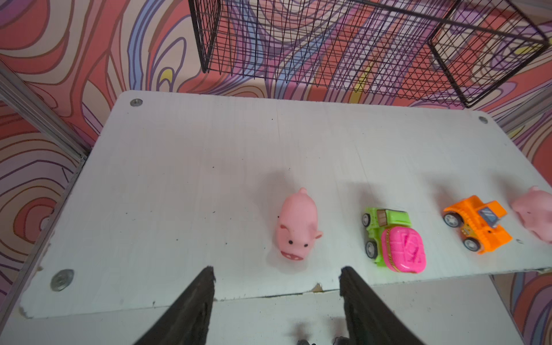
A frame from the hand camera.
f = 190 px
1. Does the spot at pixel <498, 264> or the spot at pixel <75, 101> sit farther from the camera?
I'd go with the spot at pixel <75, 101>.
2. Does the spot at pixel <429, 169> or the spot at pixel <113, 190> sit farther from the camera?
I'd go with the spot at pixel <429, 169>.
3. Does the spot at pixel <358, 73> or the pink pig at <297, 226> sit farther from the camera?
I'd go with the spot at pixel <358, 73>.
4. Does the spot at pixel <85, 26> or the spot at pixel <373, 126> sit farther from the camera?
I'd go with the spot at pixel <85, 26>.
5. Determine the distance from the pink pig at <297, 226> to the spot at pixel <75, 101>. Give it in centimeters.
That's roughly 60.2 cm.
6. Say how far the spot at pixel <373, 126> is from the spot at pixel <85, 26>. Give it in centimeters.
Approximately 49.4 cm.
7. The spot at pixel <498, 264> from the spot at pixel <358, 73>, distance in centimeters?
That's roughly 39.0 cm.
